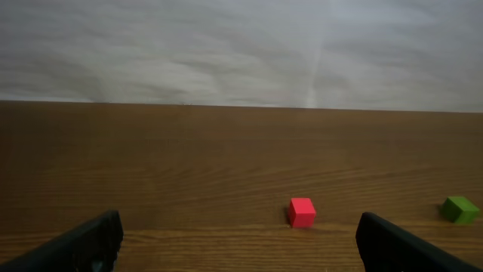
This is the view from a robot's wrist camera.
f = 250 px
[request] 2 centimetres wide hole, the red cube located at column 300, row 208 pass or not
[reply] no
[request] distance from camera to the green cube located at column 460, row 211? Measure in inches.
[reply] I'd say 13.0 inches.
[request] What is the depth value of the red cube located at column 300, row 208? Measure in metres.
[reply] 0.309 metres, roughly.
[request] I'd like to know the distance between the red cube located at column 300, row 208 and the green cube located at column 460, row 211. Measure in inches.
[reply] I'd say 8.9 inches.
